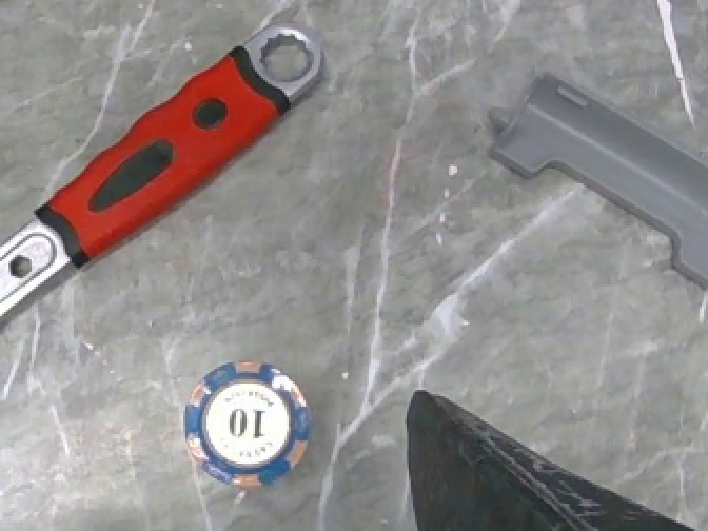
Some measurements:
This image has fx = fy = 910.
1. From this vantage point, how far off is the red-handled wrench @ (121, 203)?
0.350 m.
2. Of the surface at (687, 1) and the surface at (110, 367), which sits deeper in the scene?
The surface at (687, 1).
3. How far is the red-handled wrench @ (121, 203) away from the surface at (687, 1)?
0.254 m.
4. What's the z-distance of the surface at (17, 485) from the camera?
0.335 m.
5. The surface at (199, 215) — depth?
0.368 m.
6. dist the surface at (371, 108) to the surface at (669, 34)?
0.129 m.
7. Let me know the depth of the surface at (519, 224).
0.384 m.
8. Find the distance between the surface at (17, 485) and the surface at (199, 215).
0.129 m.
